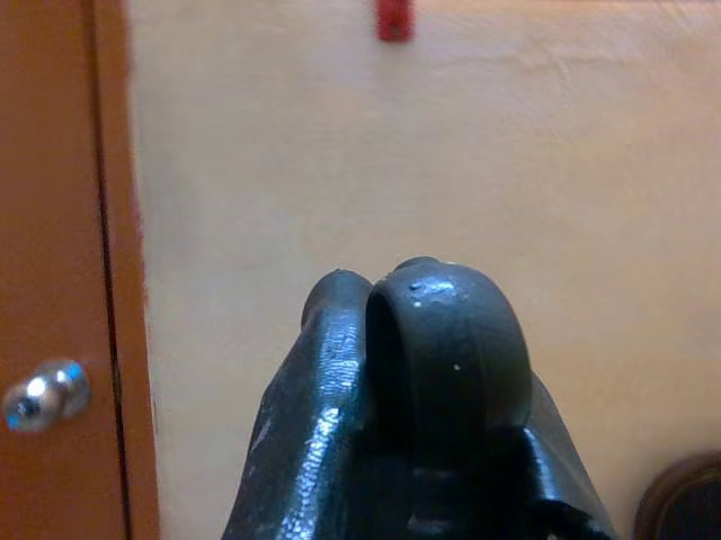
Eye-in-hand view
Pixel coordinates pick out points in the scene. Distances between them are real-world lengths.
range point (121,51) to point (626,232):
53.4 cm
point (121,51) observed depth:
43.1 cm
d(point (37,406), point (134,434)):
9.1 cm
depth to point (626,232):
47.1 cm
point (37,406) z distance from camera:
42.4 cm
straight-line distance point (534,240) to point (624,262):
10.0 cm
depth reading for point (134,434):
46.3 cm
